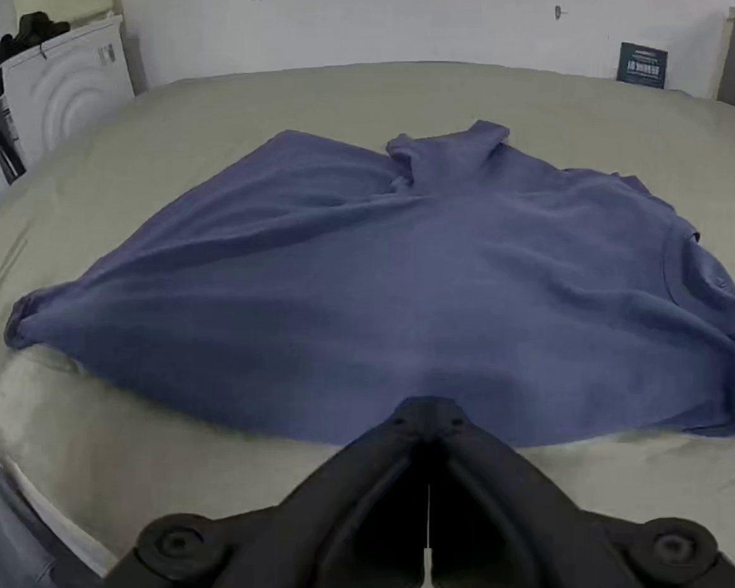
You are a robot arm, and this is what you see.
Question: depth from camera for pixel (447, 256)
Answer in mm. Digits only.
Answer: 257

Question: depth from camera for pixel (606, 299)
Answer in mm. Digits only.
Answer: 200

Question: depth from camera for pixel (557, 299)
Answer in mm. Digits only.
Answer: 217

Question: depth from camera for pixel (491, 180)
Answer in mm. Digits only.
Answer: 320

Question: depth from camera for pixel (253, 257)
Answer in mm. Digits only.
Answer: 287

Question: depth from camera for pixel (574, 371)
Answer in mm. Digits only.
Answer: 184

